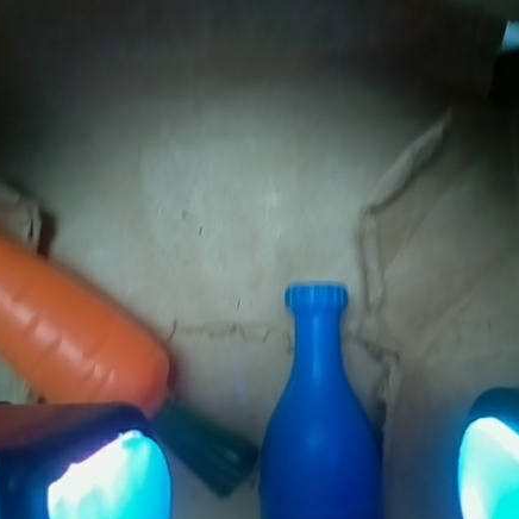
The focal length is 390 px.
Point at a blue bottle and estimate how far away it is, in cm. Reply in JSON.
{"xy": [321, 491], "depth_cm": 9.6}
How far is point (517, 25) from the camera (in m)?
0.10
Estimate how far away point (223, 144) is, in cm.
11.8
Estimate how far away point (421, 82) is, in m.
0.12
